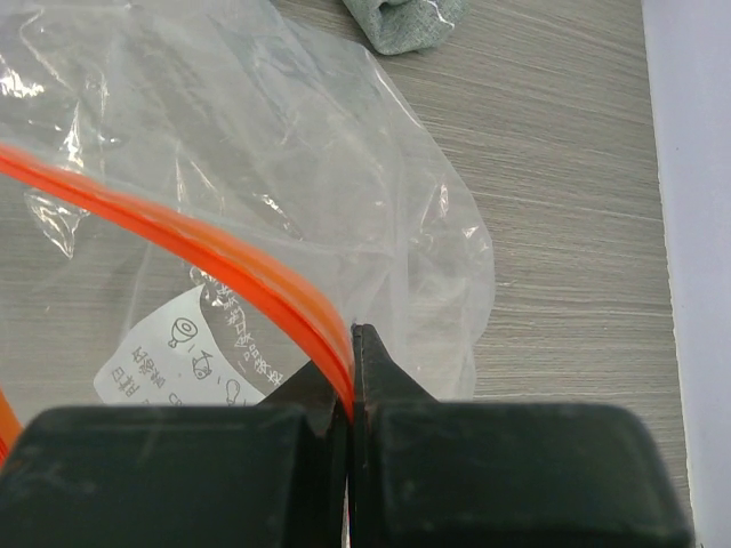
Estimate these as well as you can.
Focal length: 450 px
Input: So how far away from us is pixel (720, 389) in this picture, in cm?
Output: 39.8 centimetres
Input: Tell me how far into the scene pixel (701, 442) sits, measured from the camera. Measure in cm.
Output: 38.7 centimetres
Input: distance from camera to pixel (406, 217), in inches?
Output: 12.2 inches
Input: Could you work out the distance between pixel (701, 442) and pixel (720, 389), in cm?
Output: 5.1 centimetres
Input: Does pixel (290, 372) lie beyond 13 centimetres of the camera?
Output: yep
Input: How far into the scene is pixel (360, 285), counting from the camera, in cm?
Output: 29.0 centimetres
